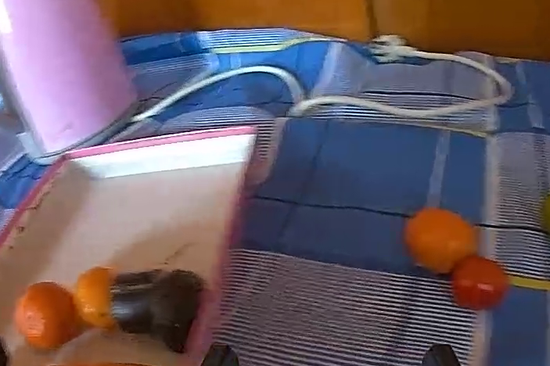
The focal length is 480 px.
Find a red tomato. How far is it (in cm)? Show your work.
Pixel: (480, 282)
Edge pixels: (451, 282), (508, 282)
Size in pixels = 508 − 451 = 57 px
True size ≈ 3.0 cm
Depth = focal length × true size / size in pixels = 480 × 3.0 / 57 = 25.3 cm
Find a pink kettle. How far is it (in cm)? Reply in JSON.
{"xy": [55, 56], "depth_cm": 38.8}
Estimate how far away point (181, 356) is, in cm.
23.8
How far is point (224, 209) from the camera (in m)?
0.331
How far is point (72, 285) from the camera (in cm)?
29.2
